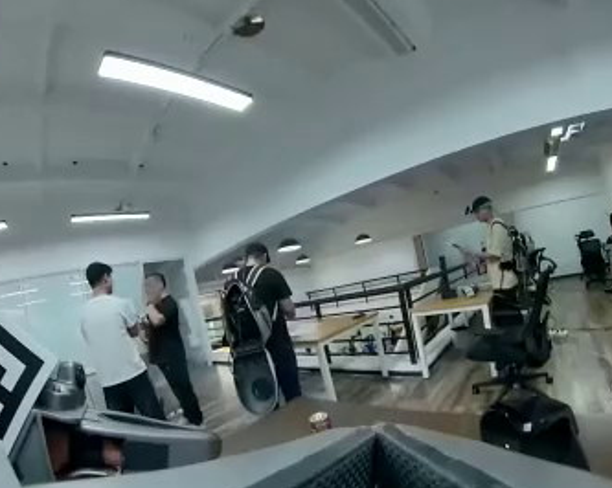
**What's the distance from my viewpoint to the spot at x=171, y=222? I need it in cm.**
562

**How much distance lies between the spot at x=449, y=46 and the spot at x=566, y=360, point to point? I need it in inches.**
128

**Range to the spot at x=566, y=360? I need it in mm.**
1631

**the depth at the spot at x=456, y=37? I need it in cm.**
218

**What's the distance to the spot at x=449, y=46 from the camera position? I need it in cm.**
223

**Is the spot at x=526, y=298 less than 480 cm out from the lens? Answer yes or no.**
Yes.

